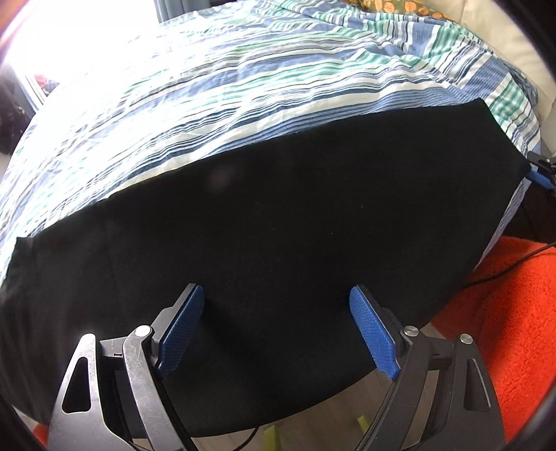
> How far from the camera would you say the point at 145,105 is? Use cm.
24.1
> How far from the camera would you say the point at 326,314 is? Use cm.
12.4
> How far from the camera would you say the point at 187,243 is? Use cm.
14.4
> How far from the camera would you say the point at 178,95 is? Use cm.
24.0
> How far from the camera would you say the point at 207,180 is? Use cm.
16.2
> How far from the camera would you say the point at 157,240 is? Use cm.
14.6
